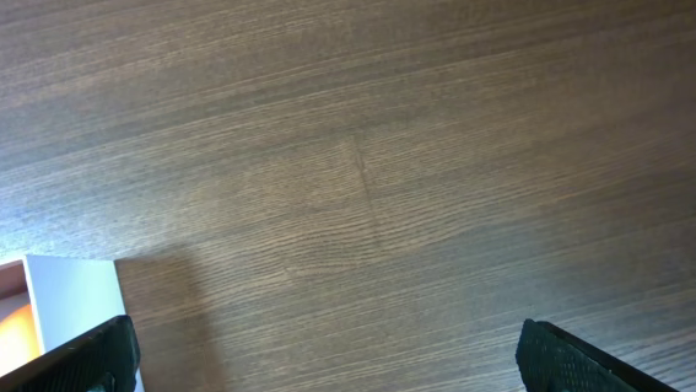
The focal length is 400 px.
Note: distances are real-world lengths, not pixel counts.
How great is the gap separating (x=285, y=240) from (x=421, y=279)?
0.359ft

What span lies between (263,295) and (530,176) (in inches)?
9.20

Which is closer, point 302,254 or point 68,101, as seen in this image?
point 302,254

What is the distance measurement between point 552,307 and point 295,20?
31.9 centimetres

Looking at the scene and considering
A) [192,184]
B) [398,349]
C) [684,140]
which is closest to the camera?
[398,349]

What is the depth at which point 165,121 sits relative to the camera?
328 mm

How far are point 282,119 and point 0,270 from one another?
0.212m

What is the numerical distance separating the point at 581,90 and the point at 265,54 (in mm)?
275

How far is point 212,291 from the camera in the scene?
30.1cm

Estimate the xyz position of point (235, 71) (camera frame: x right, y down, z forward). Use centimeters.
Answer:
(-9.8, -10.7, 33.9)

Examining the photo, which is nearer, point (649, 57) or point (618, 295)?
point (618, 295)

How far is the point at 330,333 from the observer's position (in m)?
0.298

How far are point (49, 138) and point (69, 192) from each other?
2.03 inches

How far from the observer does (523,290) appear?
0.309 meters

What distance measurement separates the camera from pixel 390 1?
357 mm

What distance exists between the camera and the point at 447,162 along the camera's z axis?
0.328m

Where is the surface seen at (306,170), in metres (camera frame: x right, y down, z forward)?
(-0.034, -0.021, 0.323)

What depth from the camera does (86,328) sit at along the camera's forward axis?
0.799ft

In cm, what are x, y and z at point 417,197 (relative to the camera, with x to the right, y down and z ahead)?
(5.6, 0.1, 32.1)

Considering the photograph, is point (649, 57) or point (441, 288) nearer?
point (441, 288)

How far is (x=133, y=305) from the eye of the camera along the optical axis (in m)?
0.297

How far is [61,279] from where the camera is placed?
23.5cm

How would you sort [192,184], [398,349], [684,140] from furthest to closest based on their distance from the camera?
[684,140] → [192,184] → [398,349]
